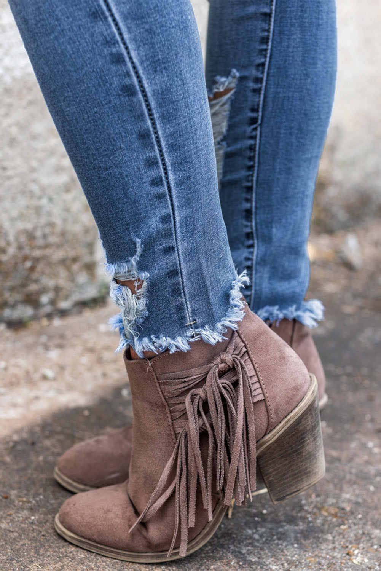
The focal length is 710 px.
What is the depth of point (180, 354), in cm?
47.0
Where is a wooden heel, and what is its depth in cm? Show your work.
Position in the image: (294, 450)
Edges: (276, 502), (314, 377)
Size in the image = √((314 − 276)² + (502 − 377)²) = 131 px
Real size ≈ 9.1 cm
Depth = focal length × real size ÷ size in the image = 710 × 9.1 ÷ 131 = 49.3 cm
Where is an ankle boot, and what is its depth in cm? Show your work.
Position in the image: (117, 445)
Edges: (58, 481), (314, 344)
Size in the image = √((314 − 58)² + (481 − 344)²) = 290 px
Real size ≈ 23.2 cm
Depth = focal length × real size ÷ size in the image = 710 × 23.2 ÷ 290 = 56.8 cm
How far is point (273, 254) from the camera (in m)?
0.581
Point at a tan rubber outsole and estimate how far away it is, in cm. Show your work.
Position in the image: (87, 488)
Edges: (60, 484), (325, 404)
Size in the image = √((325 − 60)² + (484 − 404)²) = 277 px
Real size ≈ 21.7 cm
Depth = focal length × real size ÷ size in the image = 710 × 21.7 ÷ 277 = 55.6 cm
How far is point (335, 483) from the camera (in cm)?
59.5
